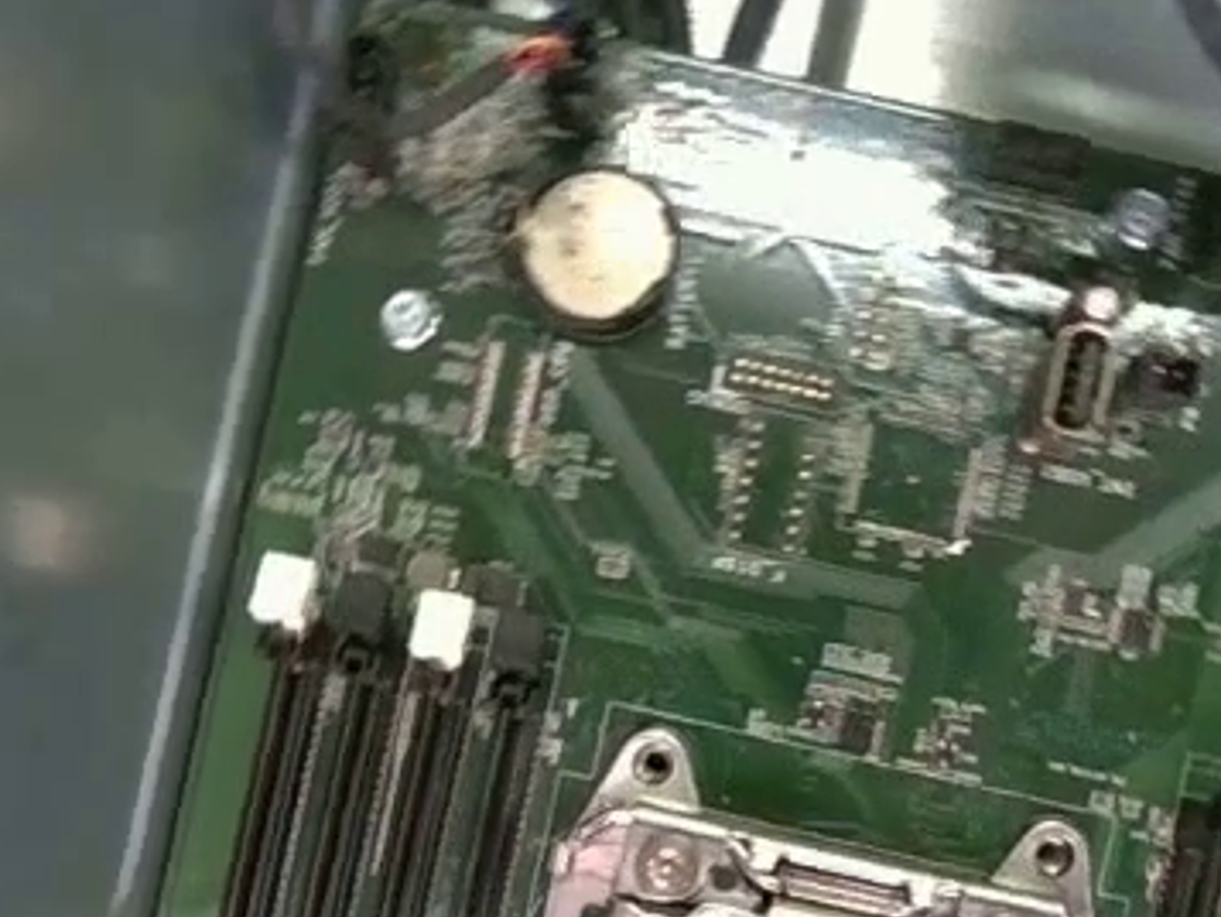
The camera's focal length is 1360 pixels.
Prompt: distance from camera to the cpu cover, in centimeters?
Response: 18.1

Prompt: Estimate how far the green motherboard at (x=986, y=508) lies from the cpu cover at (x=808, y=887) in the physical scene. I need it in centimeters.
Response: 5.7

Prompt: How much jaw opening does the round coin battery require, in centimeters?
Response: 2.1

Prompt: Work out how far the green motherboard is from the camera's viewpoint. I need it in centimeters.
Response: 18.6

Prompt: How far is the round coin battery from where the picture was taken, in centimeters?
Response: 18.0

